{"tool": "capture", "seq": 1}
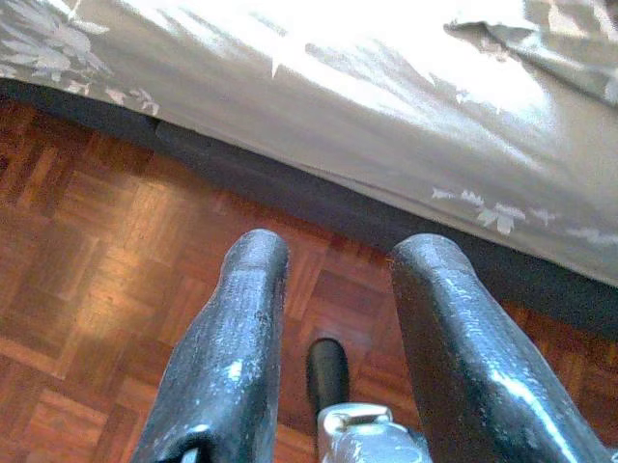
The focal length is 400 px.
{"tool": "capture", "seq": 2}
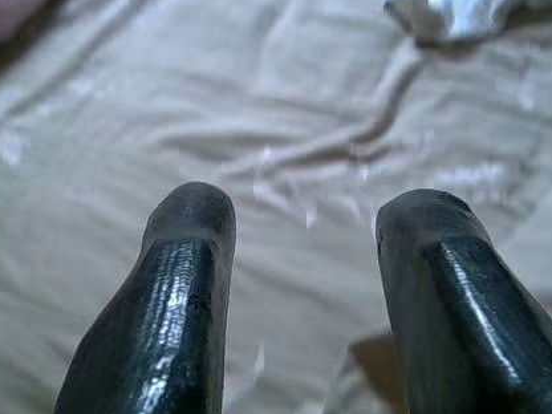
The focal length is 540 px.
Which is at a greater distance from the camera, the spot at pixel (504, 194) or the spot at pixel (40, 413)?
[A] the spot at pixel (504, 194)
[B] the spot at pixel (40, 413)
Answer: A
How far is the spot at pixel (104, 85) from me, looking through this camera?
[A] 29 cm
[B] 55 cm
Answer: B
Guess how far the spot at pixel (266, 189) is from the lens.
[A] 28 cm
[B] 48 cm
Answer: B
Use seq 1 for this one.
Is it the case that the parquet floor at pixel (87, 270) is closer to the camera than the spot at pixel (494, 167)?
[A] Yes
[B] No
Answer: B
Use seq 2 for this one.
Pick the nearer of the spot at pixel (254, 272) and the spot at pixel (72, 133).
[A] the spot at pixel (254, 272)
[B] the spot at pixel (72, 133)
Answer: A
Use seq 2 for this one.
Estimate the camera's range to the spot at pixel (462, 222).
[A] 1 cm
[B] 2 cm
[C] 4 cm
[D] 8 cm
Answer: D
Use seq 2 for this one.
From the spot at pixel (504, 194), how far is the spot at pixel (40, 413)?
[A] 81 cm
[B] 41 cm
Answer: B
